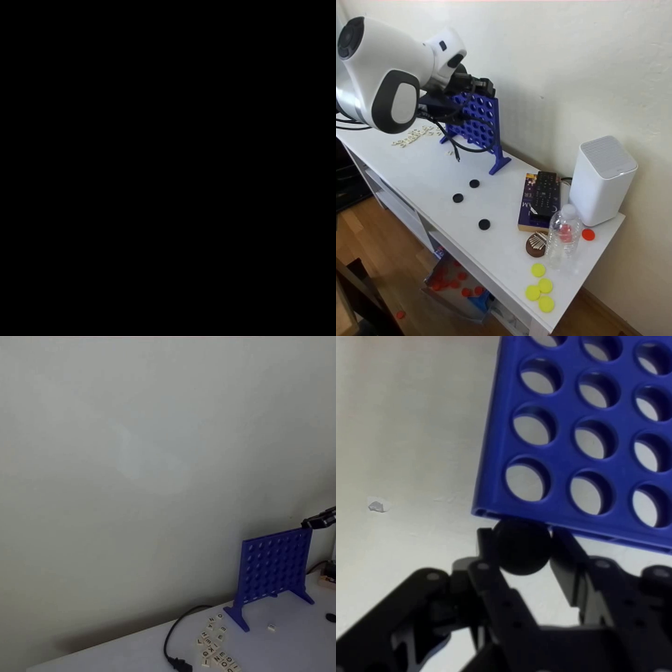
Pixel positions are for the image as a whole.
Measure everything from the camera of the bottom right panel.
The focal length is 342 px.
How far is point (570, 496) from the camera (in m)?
0.175
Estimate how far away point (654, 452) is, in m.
0.199
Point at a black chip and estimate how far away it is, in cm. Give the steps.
Position in the image: (521, 551)
Endpoints: (522, 520), (522, 575)
Size in the image = 575 - 520 = 55 px
Physical size: about 2.7 cm
Depth = focal length * physical size / size in the image = 342 * 2.7 / 55 = 16.8 cm
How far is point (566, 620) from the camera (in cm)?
30.1
